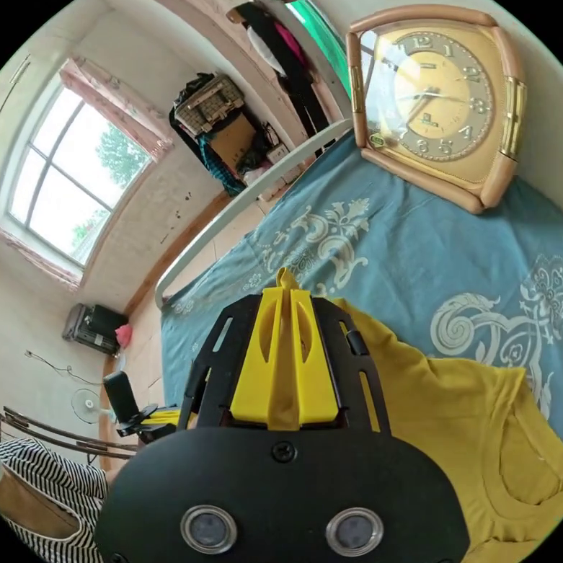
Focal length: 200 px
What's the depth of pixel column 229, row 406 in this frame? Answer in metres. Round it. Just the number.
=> 0.06
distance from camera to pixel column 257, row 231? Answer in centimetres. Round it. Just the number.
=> 56
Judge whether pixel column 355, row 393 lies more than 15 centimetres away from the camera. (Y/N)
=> N
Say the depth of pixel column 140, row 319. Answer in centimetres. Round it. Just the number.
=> 250
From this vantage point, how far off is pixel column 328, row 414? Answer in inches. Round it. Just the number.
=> 2
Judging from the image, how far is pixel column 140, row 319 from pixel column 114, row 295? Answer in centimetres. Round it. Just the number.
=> 84
